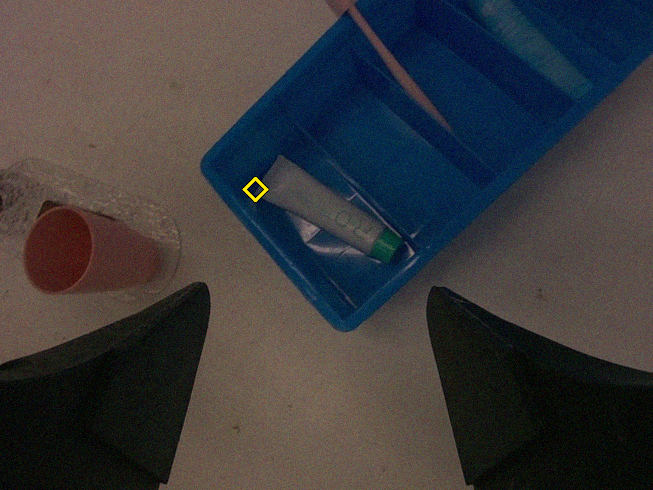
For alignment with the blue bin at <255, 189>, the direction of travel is left.
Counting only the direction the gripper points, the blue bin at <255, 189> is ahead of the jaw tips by 23.3 centimetres.
